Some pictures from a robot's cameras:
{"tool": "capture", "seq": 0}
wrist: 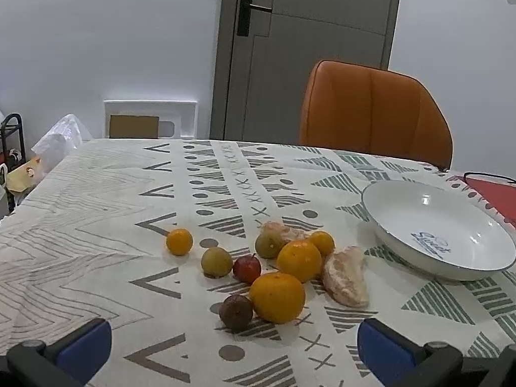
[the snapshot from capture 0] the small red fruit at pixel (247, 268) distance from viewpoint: 32 cm
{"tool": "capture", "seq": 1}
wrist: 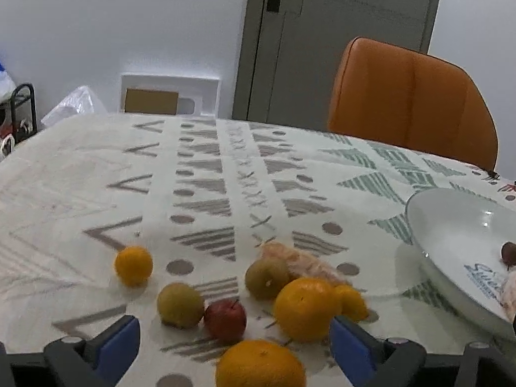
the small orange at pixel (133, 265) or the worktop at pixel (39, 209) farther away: The worktop
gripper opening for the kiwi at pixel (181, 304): 3 cm
